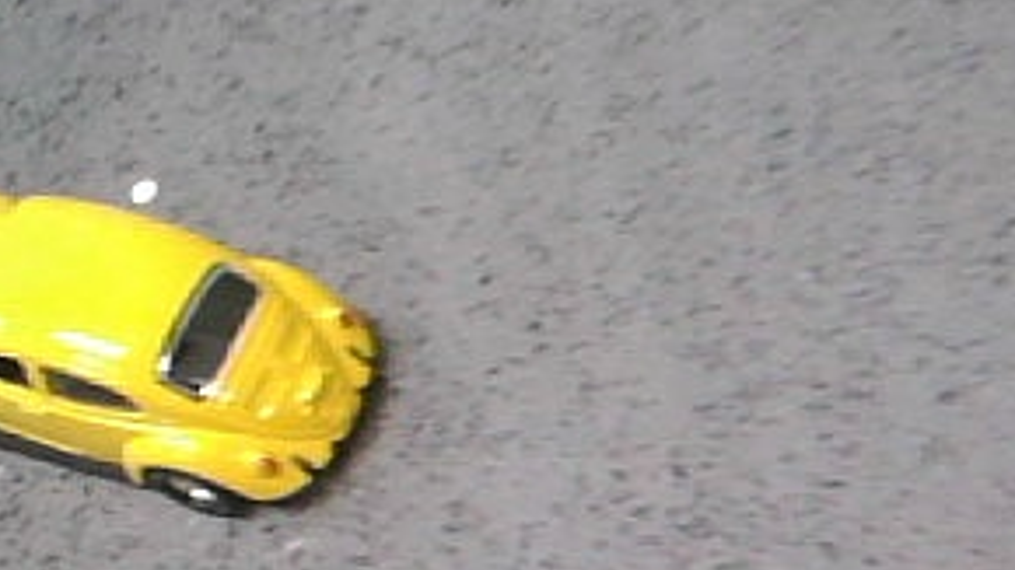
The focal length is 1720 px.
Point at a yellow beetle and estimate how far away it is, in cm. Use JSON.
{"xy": [106, 333], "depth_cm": 31.0}
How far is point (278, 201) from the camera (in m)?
0.370
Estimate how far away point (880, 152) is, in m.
0.358
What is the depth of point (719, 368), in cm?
33.3
